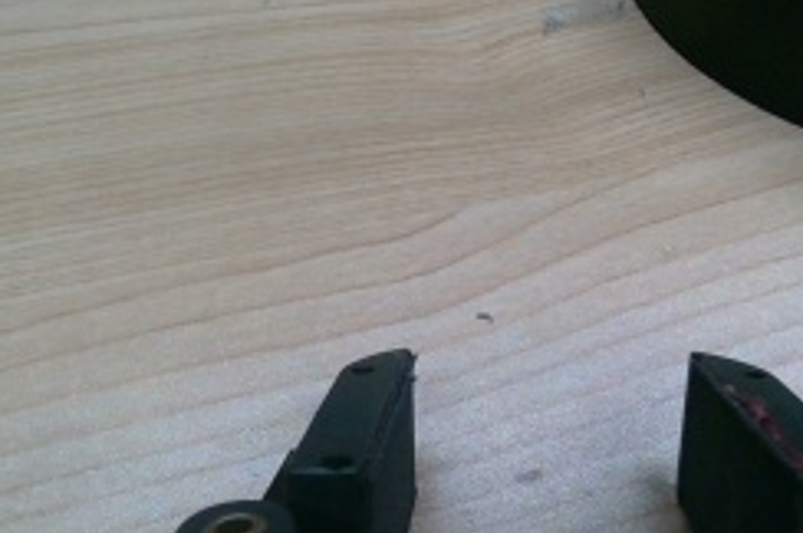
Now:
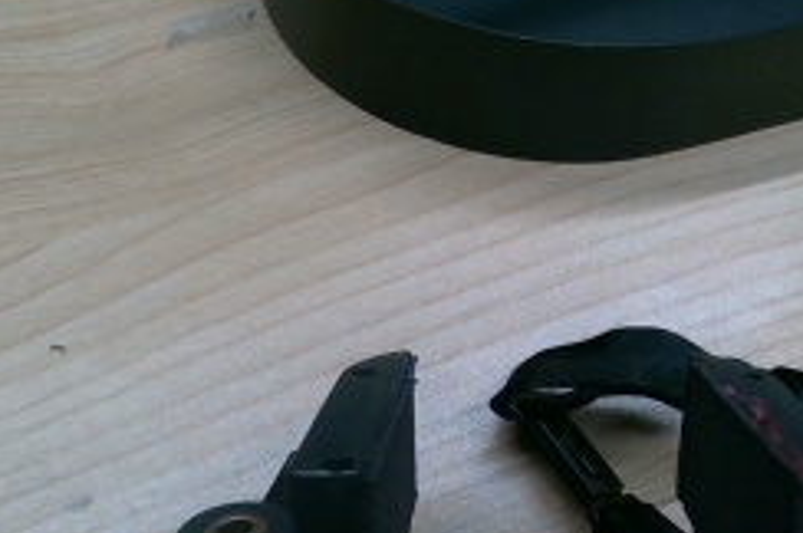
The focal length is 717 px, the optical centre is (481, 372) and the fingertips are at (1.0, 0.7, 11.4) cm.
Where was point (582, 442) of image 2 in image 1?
out of view
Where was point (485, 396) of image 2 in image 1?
out of view
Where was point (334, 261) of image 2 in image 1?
[751, 254]
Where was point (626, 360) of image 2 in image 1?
out of view
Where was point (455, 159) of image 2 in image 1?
out of view
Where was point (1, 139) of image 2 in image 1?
[400, 111]
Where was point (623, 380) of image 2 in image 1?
out of view
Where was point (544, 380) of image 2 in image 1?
out of view
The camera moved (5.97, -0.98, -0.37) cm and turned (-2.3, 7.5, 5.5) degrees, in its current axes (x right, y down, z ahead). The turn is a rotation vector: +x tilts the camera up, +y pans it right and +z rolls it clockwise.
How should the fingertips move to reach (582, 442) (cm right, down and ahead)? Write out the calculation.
Same point in image 1: out of view, so can't triangulate
Estimated depth ≈ 12.2 cm
Right of the camera = (x - centre x) × depth / focal length = (582 - 481) × 12.2 / 717 = 1.7 cm
Down from the camera = (y - centre y) × depth / focal length = (442 - 372) × 12.2 / 717 = 1.2 cm
Offset = (right, down, depth) - fingertips = (1.7, 1.2, 12.2) - (1.0, 0.7, 11.4) = (0.7, 0.5, 0.8) cm
Would the fingertips close on that exact spot? maybe
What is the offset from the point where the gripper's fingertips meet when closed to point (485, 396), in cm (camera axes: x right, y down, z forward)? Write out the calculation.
Same point in image 1: out of view, so can't triangulate
Estimated depth ≈ 13.0 cm
Right of the camera = (x - centre x) × depth / focal length = (485 - 481) × 13.0 / 717 = 0.1 cm
Down from the camera = (y - centre y) × depth / focal length = (396 - 372) × 13.0 / 717 = 0.4 cm
Offset = (right, down, depth) - fingertips = (0.1, 0.4, 13.0) - (1.0, 0.7, 11.4) = (-0.9, -0.3, 1.6) cm
Would the fingertips close on that exact spot? no
